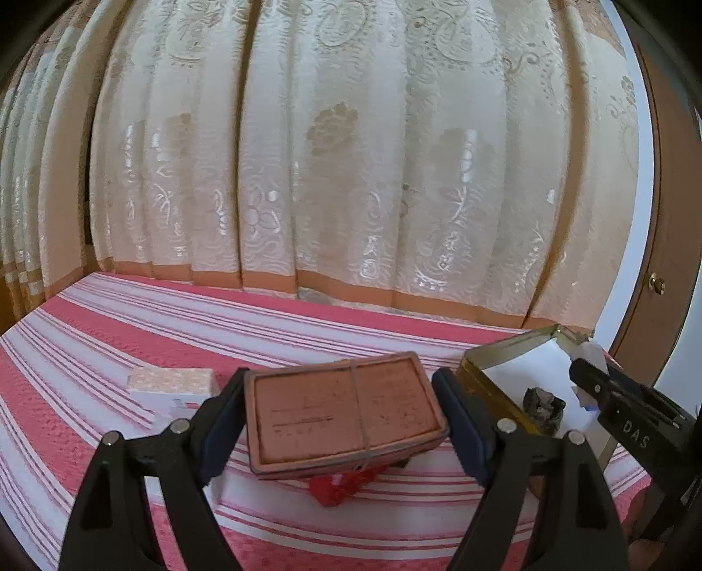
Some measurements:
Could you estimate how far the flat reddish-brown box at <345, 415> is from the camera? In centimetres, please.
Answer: 9 centimetres
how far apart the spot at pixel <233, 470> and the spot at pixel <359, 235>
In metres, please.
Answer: 0.32 metres
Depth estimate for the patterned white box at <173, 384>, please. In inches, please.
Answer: 7 inches
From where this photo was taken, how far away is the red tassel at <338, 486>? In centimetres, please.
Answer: 14 centimetres
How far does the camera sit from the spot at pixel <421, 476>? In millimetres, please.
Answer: 172 millimetres
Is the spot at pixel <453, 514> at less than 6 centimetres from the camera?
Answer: no
